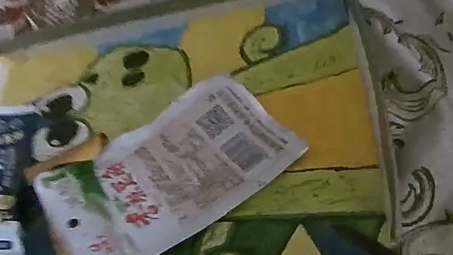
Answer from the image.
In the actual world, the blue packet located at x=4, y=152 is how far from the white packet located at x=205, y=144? About 0.170 meters
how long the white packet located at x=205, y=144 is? About 0.161 meters
